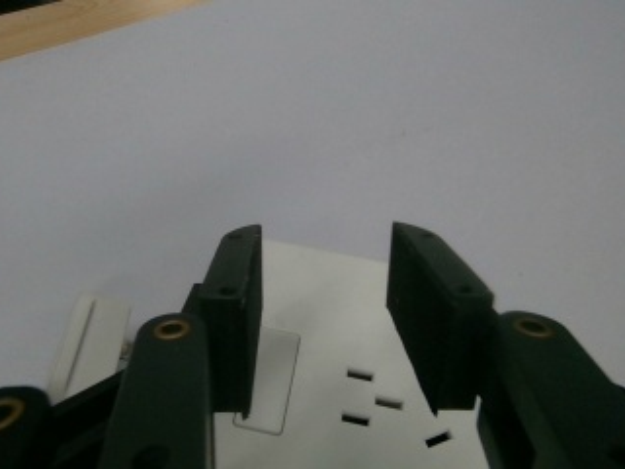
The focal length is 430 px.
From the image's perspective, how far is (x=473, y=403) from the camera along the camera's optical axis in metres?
0.079

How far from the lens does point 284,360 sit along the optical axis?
0.127m

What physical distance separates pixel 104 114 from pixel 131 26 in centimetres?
8.8

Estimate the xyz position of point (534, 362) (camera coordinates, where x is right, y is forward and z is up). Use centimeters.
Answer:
(3.2, 6.3, -1.8)

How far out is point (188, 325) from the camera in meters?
0.070

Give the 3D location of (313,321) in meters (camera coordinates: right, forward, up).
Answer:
(0.000, 0.135, -0.028)

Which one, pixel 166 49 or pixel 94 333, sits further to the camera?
pixel 166 49

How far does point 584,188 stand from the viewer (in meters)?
0.219

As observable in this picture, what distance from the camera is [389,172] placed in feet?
0.696

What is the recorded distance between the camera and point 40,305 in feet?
0.502

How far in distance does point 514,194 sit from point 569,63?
0.447ft

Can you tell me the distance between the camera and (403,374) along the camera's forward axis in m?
0.129

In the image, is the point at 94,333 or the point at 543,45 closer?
the point at 94,333

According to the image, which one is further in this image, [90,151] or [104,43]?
[104,43]

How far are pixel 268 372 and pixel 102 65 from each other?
21.2cm

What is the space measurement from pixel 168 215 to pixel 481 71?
0.211 meters

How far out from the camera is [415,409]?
0.124 metres
